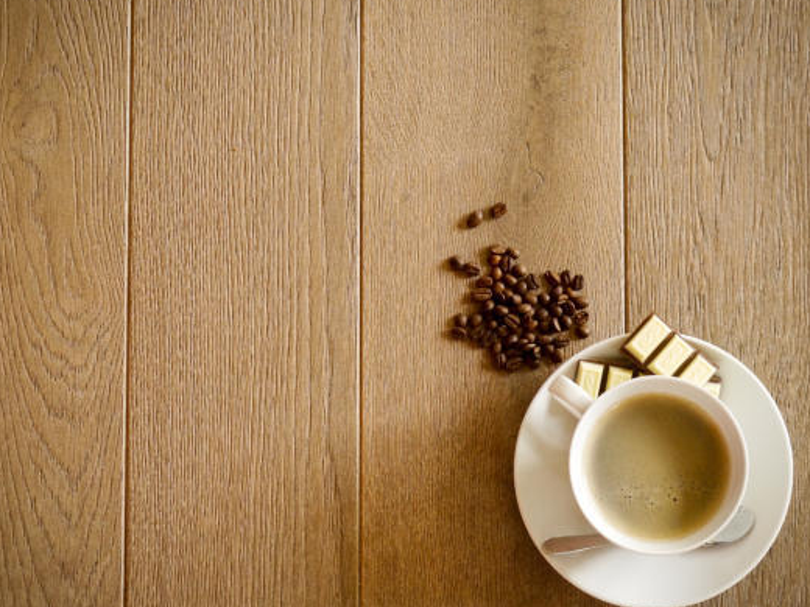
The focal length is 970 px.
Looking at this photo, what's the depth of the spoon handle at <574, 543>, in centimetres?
52.7 cm, roughly.
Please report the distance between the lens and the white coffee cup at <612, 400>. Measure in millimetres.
Maybe 512 mm.
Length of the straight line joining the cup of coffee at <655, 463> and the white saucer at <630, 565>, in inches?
About 2.4 in, straight-line.
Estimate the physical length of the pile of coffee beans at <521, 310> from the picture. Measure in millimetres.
It's 92 mm long.
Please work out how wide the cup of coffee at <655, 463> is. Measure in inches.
I'd put it at 3.7 in.
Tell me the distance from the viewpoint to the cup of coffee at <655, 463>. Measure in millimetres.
The depth is 523 mm.
